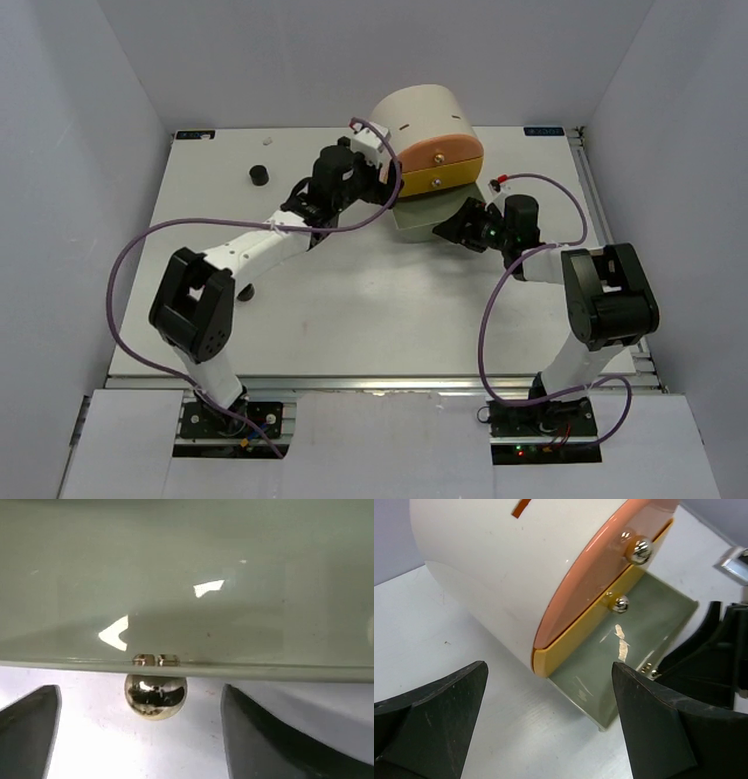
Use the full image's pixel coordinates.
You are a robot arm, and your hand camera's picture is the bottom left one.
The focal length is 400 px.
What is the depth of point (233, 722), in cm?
13.2
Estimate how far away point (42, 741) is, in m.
0.130
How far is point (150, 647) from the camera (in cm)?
22.0
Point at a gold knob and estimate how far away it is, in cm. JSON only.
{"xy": [157, 692], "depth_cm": 14.0}
